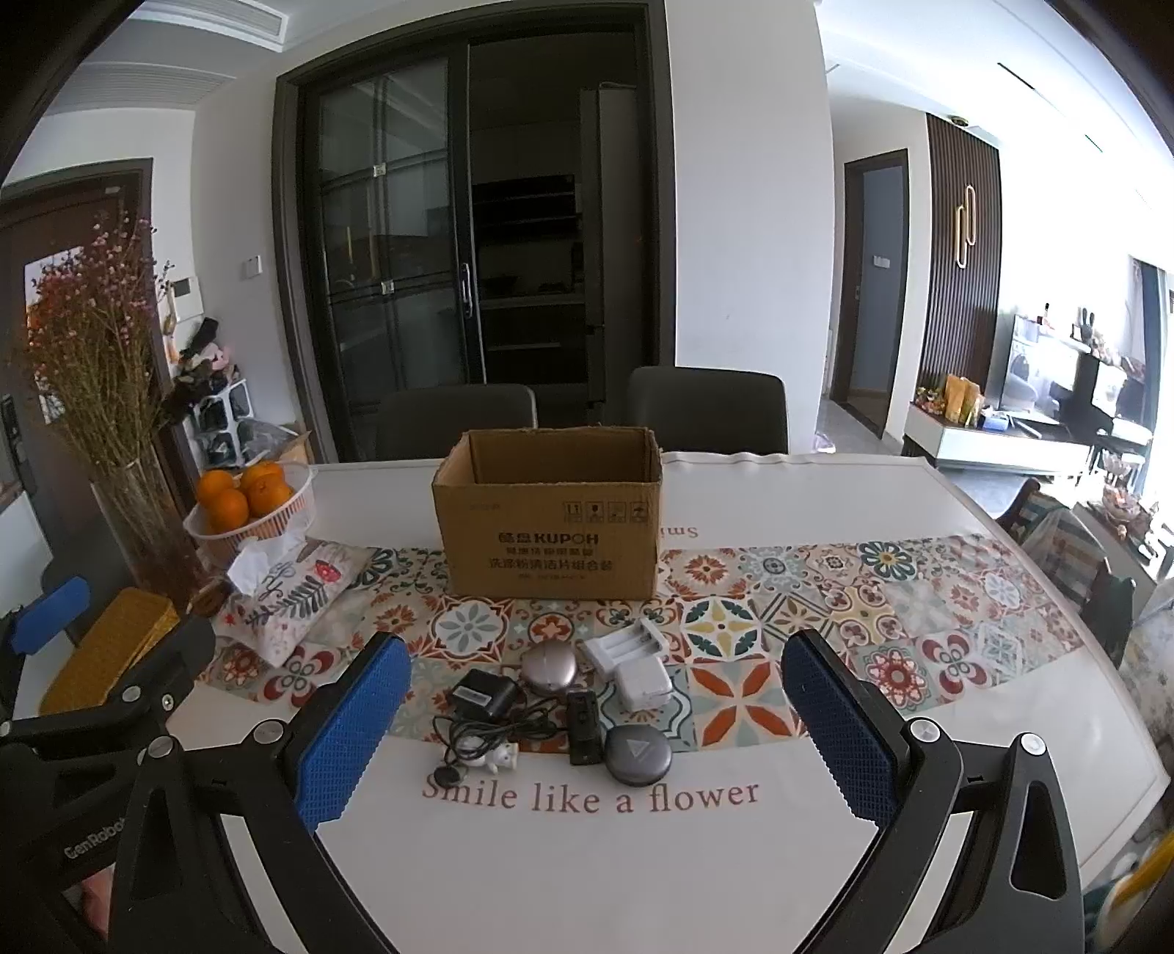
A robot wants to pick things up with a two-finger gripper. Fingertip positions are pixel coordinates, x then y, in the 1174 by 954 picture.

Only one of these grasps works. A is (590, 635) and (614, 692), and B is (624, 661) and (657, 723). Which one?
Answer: B

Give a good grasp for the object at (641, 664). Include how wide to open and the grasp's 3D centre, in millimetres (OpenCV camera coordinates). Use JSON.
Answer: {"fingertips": [[606, 699], [674, 682]], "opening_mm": 67, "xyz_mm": [44, 170, 391]}

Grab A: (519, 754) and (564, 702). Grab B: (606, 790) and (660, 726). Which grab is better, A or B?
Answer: B

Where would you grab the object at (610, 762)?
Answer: [[583, 777], [629, 722]]

